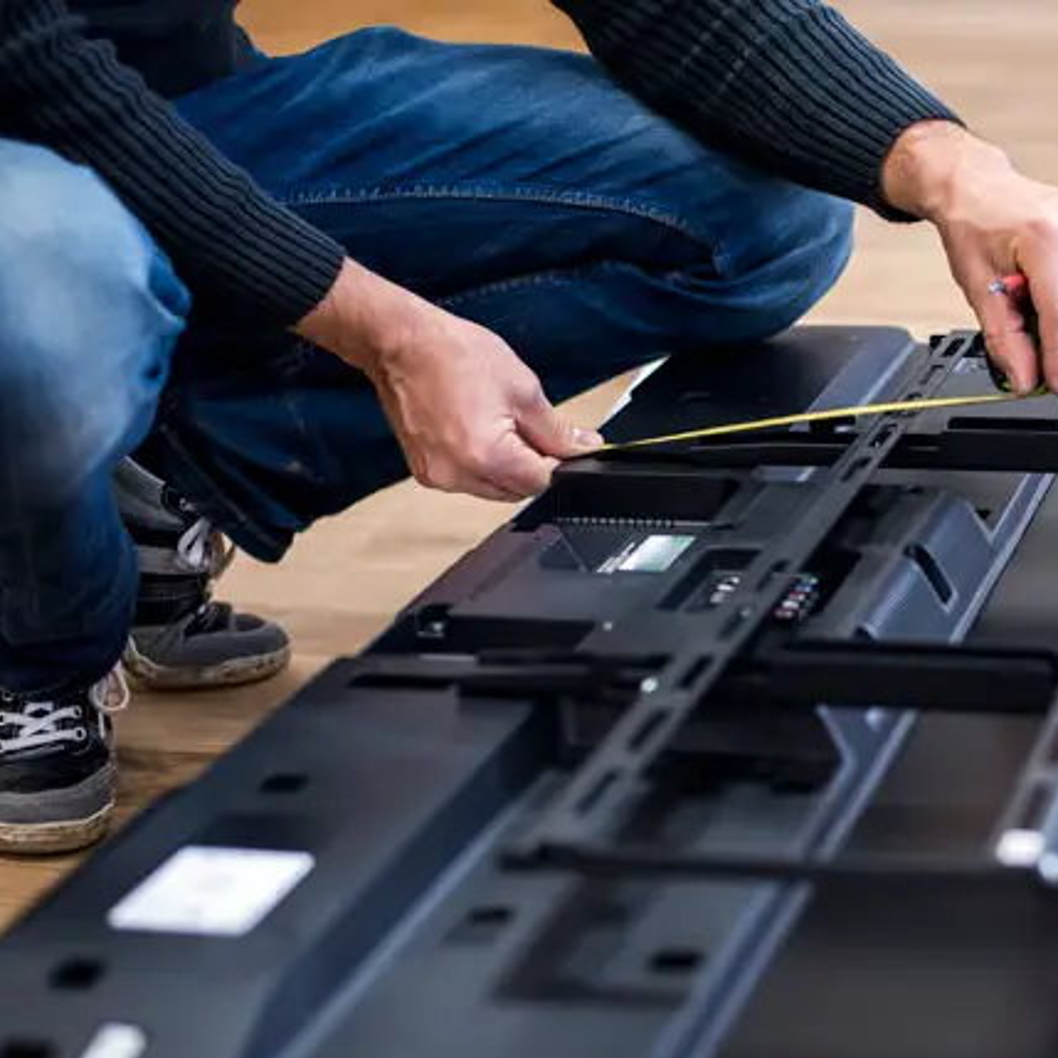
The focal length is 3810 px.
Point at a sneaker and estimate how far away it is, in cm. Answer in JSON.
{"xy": [186, 600], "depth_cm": 308.9}
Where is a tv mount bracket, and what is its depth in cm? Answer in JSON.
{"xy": [948, 674], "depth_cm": 207.2}
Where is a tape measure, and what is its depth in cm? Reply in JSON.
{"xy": [876, 410], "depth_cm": 253.4}
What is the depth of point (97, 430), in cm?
241.4
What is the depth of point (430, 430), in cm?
249.1
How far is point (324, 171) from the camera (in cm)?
283.4
